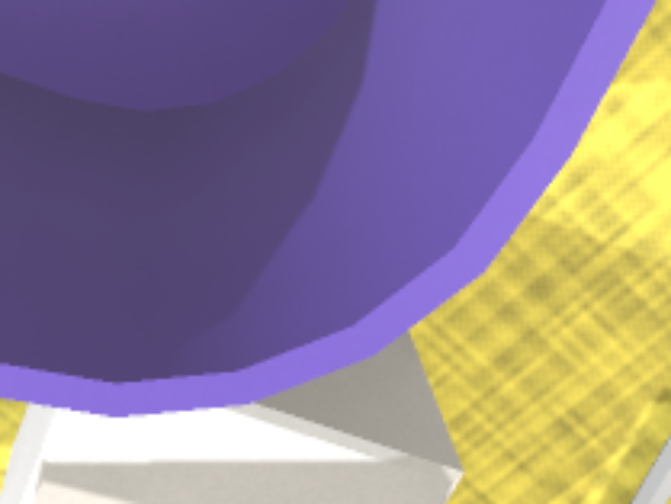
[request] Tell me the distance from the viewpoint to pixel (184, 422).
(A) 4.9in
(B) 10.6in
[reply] (A)
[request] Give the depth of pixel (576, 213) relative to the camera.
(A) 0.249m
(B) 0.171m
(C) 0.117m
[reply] (B)
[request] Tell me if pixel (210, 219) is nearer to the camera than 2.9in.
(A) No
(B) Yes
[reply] (A)
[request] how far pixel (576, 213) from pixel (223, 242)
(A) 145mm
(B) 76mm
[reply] (B)
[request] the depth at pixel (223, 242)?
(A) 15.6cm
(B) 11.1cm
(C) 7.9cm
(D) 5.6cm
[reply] (B)
